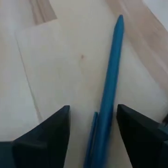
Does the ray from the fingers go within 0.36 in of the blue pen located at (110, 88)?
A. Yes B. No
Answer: B.
